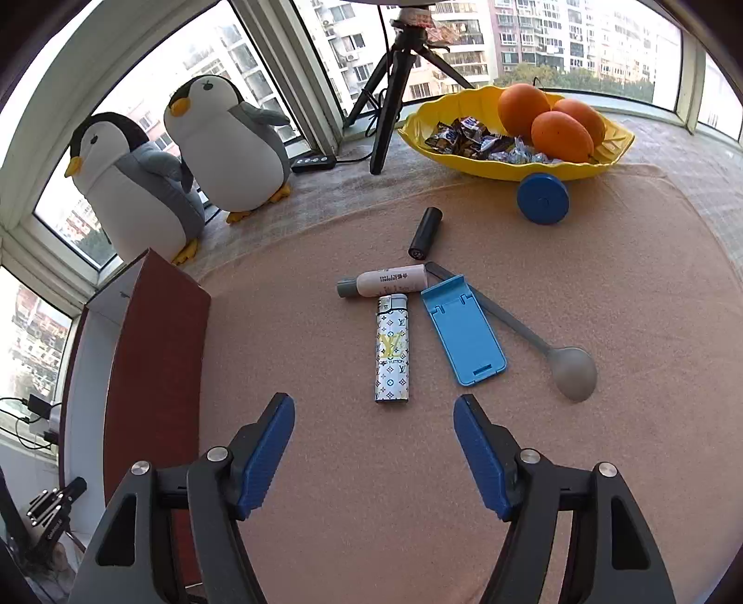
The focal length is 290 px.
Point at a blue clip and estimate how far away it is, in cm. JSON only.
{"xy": [468, 338], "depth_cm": 19.2}
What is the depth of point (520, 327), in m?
0.186
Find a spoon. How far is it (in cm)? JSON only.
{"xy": [571, 365], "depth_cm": 16.0}
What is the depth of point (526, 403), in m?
0.166
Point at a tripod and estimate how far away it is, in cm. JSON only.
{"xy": [395, 87], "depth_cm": 23.7}
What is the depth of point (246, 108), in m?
0.247
